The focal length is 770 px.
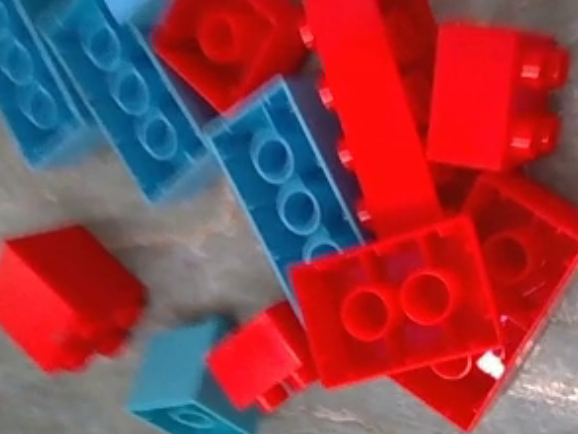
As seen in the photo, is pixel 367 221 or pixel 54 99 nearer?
pixel 367 221

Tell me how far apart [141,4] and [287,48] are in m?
0.04

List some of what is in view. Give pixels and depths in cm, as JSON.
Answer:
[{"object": "bricks", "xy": [363, 221], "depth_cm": 20.4}]

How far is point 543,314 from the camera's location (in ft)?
0.59

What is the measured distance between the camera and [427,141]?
0.19 meters

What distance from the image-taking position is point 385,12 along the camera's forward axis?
188mm

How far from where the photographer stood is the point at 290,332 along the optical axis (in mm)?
220

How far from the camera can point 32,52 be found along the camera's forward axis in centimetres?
26.6

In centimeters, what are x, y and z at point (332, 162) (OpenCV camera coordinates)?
(1.2, -1.4, 21.1)

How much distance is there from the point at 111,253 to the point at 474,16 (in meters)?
0.16

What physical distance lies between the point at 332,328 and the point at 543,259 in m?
0.06

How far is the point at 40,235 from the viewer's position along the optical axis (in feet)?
0.93

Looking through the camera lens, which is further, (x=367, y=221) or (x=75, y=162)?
(x=75, y=162)

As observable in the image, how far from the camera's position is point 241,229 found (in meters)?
0.26

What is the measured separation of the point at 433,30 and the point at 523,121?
44 mm

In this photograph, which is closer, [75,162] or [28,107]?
[28,107]

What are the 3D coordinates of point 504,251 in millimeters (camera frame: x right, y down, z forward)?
(53, 8, 184)

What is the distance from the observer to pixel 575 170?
195mm
